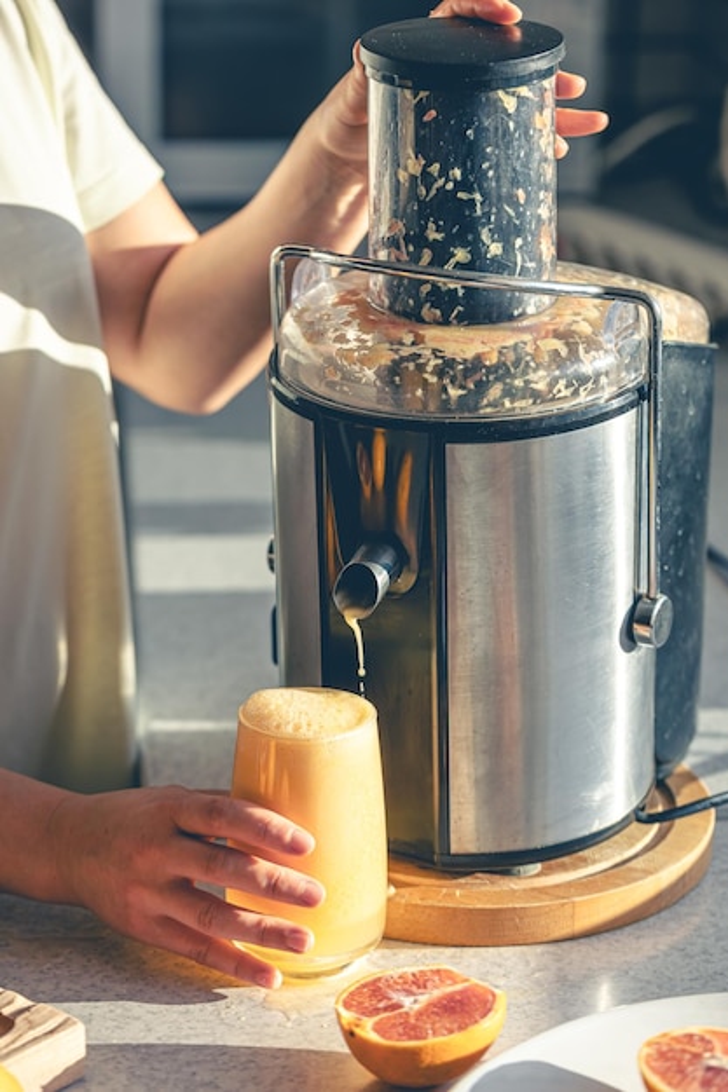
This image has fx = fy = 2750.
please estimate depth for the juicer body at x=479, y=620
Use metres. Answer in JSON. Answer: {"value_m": 1.340}
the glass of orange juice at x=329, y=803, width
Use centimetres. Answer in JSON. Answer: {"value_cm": 7.0}
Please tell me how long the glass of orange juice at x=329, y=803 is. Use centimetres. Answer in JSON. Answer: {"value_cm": 13.6}
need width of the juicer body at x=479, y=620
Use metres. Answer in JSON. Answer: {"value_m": 0.188}
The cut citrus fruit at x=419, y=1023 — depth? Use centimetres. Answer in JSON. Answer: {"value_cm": 124.5}
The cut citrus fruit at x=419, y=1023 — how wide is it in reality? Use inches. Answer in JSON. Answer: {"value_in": 2.9}
